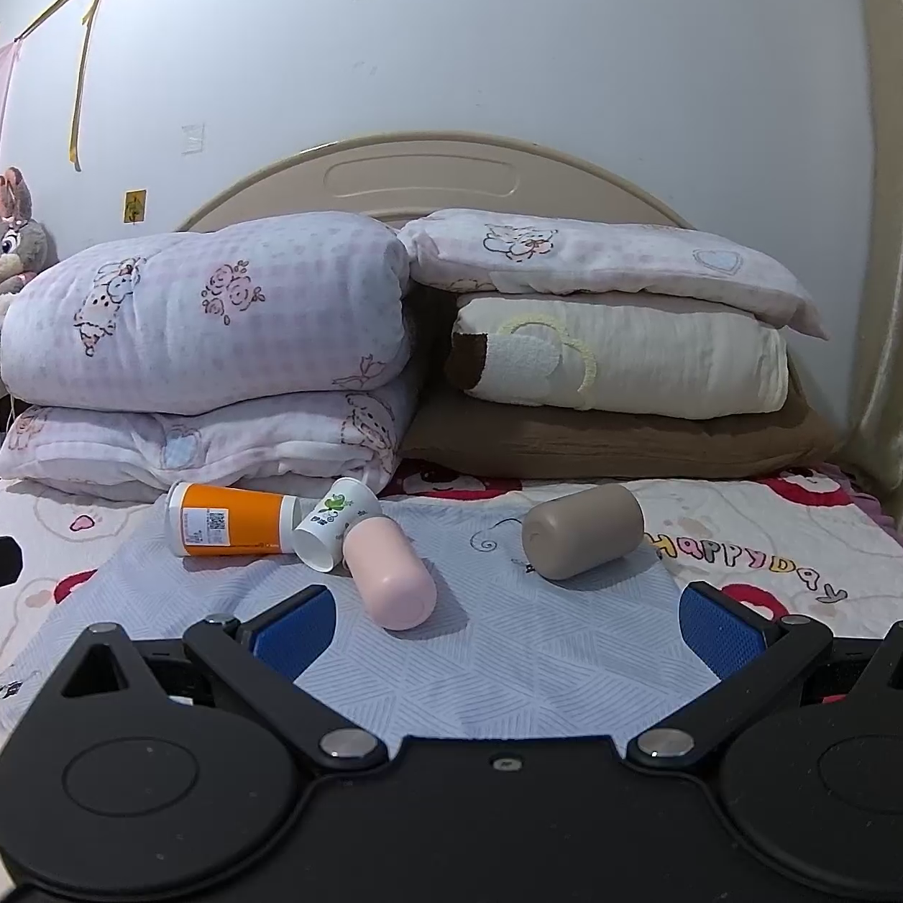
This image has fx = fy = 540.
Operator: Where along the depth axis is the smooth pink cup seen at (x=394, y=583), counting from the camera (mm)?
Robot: 424 mm
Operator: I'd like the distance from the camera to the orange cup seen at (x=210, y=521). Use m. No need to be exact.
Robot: 0.48 m
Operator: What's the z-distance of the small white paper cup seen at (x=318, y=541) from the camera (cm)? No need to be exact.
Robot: 49 cm
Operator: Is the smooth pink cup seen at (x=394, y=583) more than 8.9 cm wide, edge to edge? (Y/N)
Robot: N
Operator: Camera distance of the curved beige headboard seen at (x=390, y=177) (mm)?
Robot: 991 mm
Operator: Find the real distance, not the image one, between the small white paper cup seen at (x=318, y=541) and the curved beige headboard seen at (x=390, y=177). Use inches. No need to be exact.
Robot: 33 in
